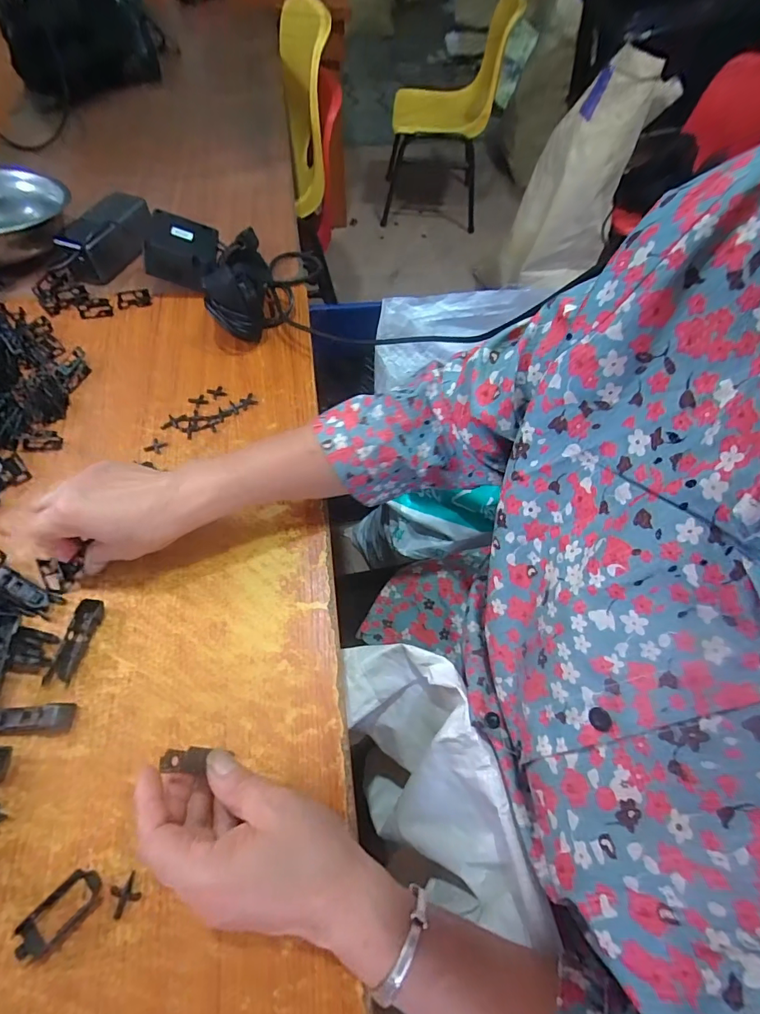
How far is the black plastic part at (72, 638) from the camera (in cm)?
35.8
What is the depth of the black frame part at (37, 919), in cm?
27.8
